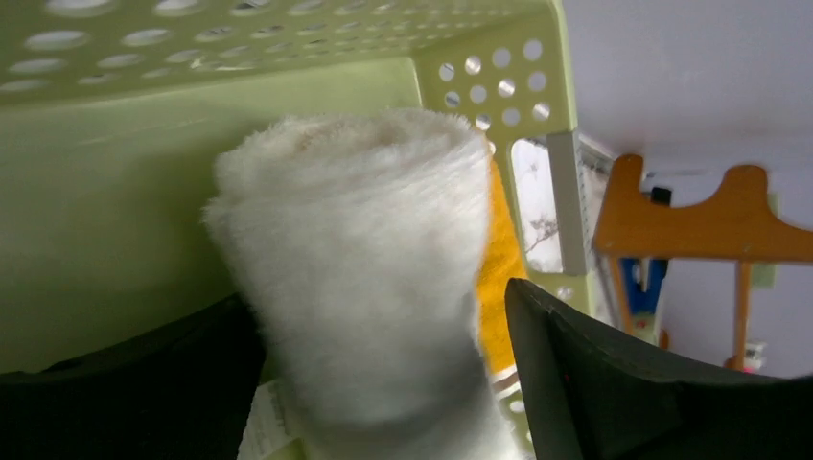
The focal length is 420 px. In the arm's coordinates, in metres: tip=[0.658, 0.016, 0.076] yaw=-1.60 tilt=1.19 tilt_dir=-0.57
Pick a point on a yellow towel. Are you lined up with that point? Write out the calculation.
Yellow towel: at (503, 265)
Spot straight below the gripper: (389, 286)
Offset right in the image ≈ 0.066 m
Offset up in the image ≈ 0.006 m
Image right, in the arm's axes = (cos(yaw), sin(yaw)) = (cos(-1.60), sin(-1.60)) = (-0.029, -1.000)
Image up, in the arm's axes = (-sin(yaw), cos(yaw)) = (1.000, -0.029)
Move = offset right × image right + offset up × image up = 0.066 × (-0.029, -1.000) + 0.006 × (1.000, -0.029) = (0.004, -0.066) m
Goal = tip + move = (0.658, 0.016) + (0.004, -0.066) = (0.662, -0.050) m
Distance to move = √(0.004² + (-0.066)²) = 0.066 m
Lined up (within 0.02 m)? 0.066 ≥ 0.02, so no
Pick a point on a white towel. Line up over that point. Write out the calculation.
White towel: at (348, 210)
Spot straight below the gripper: (389, 286)
Offset right in the image ≈ -0.045 m
Offset up in the image ≈ 0.023 m
Image right, in the arm's axes = (cos(yaw), sin(yaw)) = (cos(-1.60), sin(-1.60)) = (-0.029, -1.000)
Image up, in the arm's axes = (-sin(yaw), cos(yaw)) = (1.000, -0.029)
Move = offset right × image right + offset up × image up = -0.045 × (-0.029, -1.000) + 0.023 × (1.000, -0.029) = (0.024, 0.044) m
Goal = tip + move = (0.658, 0.016) + (0.024, 0.044) = (0.682, 0.060) m
Distance to move = √(0.024² + 0.044²) = 0.050 m
Lined up to begin with (within 0.02 m)? 0.050 ≥ 0.02, so no
